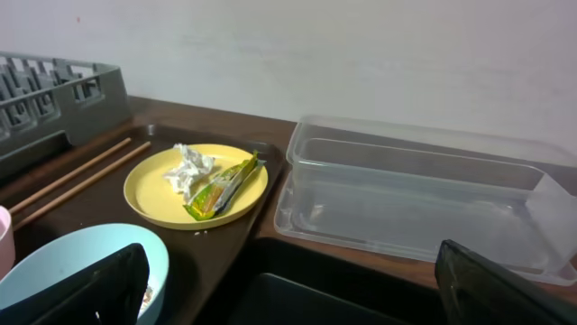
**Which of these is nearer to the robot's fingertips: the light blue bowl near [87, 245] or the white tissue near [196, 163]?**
the light blue bowl

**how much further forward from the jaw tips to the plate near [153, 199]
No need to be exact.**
about 0.25 m

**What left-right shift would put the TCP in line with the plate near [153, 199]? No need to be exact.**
left 0.17 m

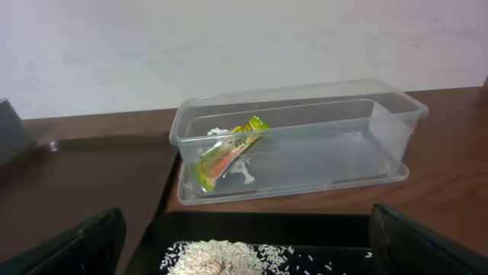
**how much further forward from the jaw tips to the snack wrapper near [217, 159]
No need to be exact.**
about 0.22 m

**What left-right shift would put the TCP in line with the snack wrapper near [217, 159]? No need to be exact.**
left 0.03 m

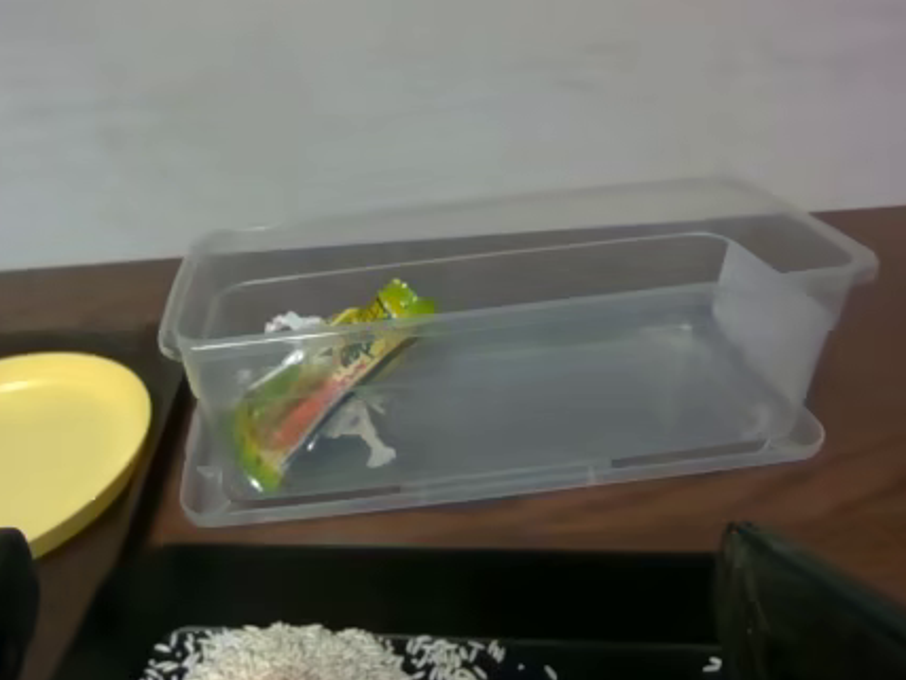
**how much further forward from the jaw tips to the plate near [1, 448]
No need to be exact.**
about 0.26 m

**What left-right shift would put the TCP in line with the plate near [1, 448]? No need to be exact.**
left 0.21 m

